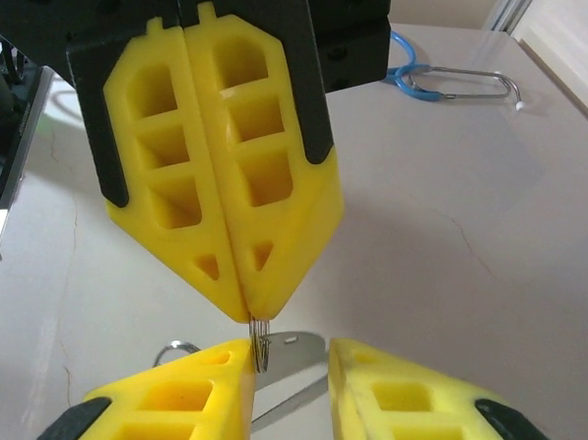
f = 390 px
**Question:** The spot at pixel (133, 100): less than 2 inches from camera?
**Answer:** Nope

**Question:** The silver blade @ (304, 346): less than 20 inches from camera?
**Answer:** Yep

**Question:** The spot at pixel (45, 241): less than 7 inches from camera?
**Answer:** Nope

